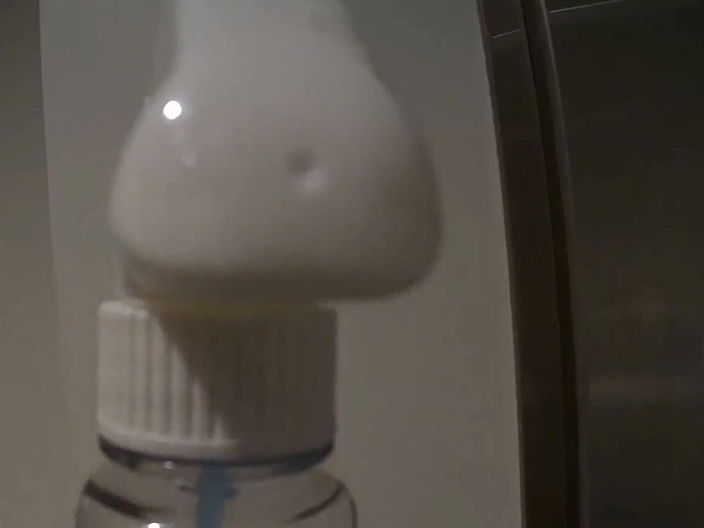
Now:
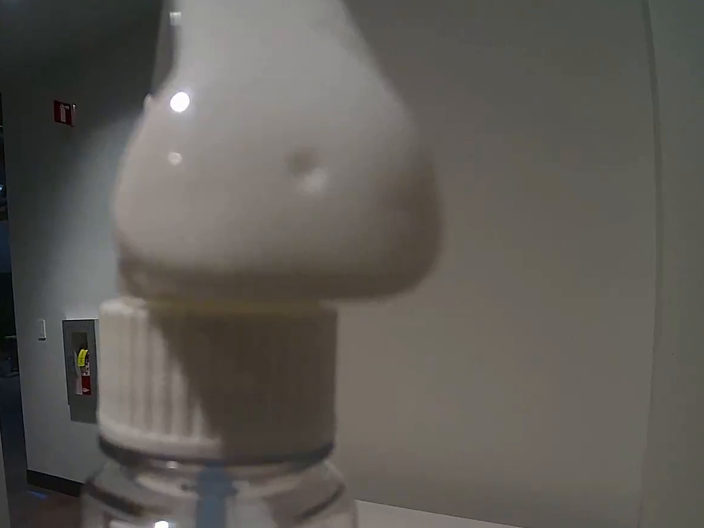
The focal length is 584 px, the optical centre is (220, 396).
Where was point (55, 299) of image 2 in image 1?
out of view
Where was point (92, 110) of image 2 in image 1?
out of view
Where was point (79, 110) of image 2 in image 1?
out of view
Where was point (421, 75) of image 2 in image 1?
out of view
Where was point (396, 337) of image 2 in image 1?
out of view
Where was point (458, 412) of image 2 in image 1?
out of view
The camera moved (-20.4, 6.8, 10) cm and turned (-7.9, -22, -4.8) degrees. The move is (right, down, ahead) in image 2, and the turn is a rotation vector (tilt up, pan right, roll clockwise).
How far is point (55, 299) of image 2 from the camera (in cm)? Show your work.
Same point in image 1: out of view, so can't triangulate
Depth by eye ≈ 362.1 cm
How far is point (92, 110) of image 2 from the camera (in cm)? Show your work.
Same point in image 1: out of view, so can't triangulate
Depth by eye ≈ 314.2 cm
